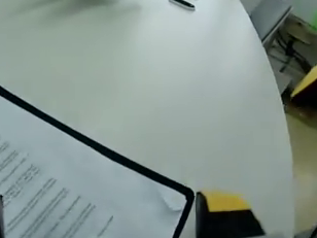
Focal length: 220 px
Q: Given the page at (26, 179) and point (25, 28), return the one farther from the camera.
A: I think point (25, 28).
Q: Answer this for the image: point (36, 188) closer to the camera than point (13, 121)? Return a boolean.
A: True
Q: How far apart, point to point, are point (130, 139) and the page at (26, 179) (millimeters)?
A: About 114 mm, straight-line.
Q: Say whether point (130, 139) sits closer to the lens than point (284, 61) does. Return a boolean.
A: True
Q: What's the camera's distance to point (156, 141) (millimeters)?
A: It's about 237 mm away.
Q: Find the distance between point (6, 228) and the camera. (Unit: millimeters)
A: Approximately 118 mm.
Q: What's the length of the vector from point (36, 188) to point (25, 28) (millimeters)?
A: Just about 382 mm.
